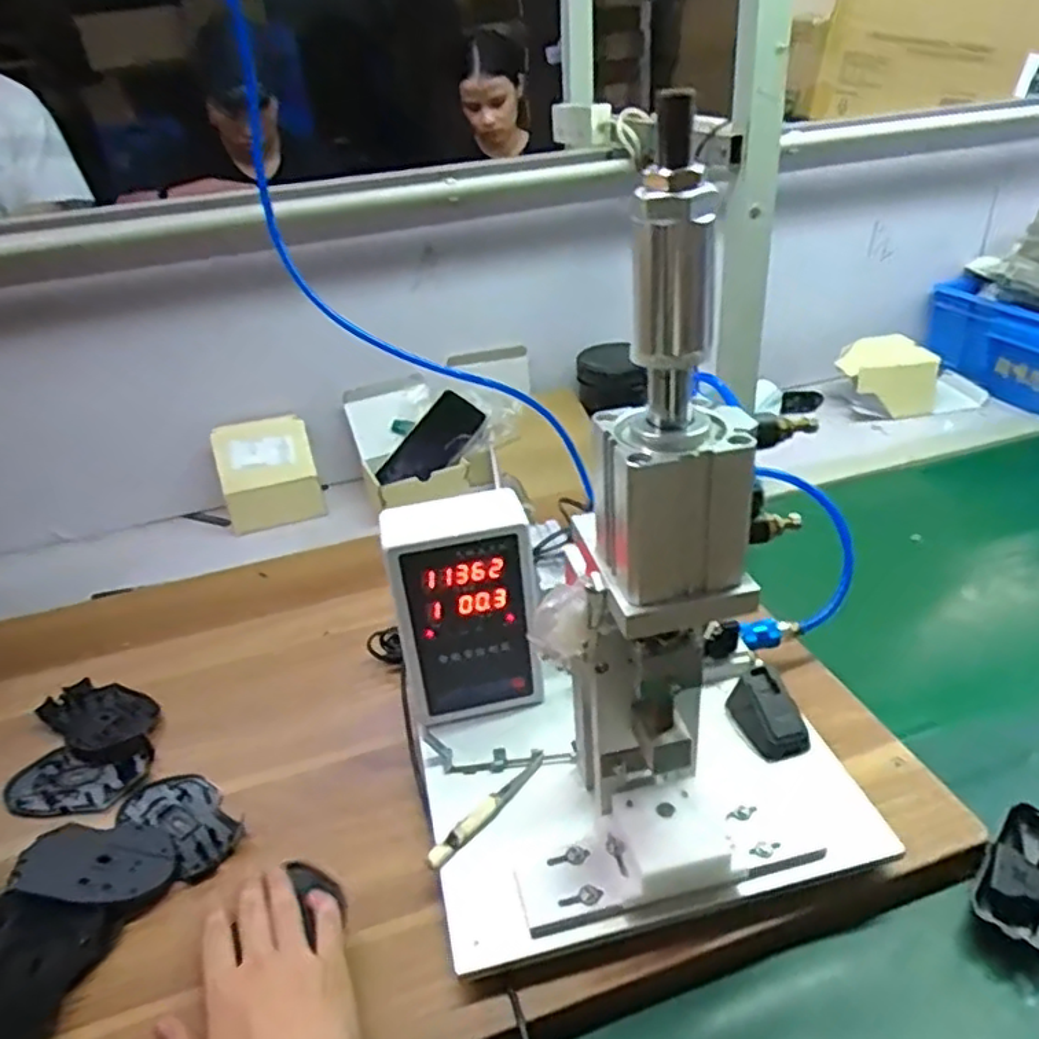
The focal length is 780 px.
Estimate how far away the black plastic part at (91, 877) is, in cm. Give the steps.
Opposite edges: (26, 849), (174, 882)
Actual size: about 10.9 cm
Apparent size = sqrt((174 - 26)^2 + (882 - 849)^2) = 152 px
Distance from the camera = focal length * actual size / apparent size = 780 * 10.9 / 152 = 55.9 cm
